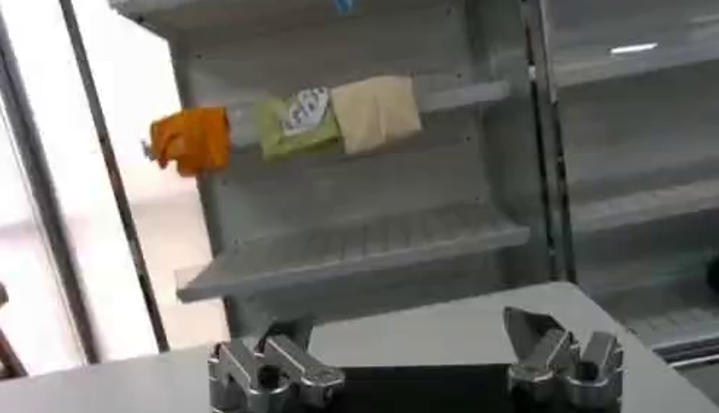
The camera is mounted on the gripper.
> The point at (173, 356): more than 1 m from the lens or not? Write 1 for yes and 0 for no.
0
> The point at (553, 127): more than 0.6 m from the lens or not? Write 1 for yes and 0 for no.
1
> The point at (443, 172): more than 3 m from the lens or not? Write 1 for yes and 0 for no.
0
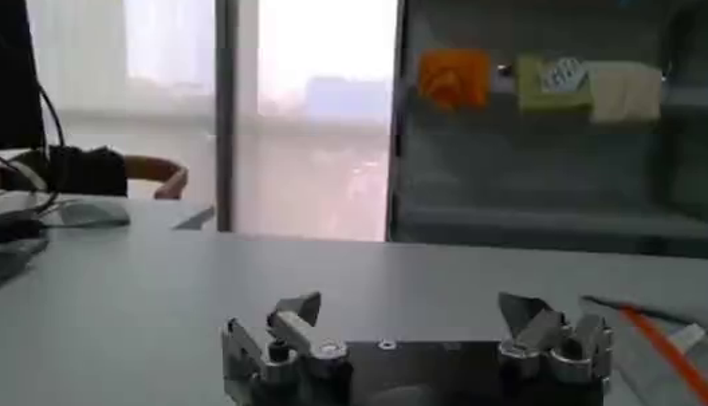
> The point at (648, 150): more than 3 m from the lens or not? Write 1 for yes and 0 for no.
0
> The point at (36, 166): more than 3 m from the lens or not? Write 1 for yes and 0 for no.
0
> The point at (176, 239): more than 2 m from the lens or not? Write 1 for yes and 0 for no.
0
